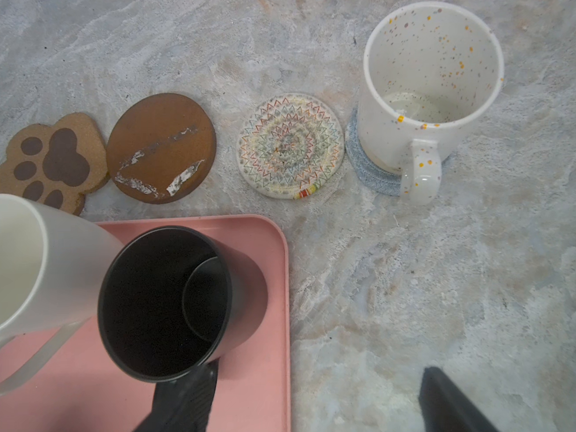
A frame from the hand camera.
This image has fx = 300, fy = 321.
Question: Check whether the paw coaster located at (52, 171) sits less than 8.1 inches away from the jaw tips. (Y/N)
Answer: N

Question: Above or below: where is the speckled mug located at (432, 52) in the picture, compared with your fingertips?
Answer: above

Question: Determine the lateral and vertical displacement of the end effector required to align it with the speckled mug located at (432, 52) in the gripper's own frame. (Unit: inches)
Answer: 3.5 to the right, 3.6 up

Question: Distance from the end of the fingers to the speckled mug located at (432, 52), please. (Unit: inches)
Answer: 9.5

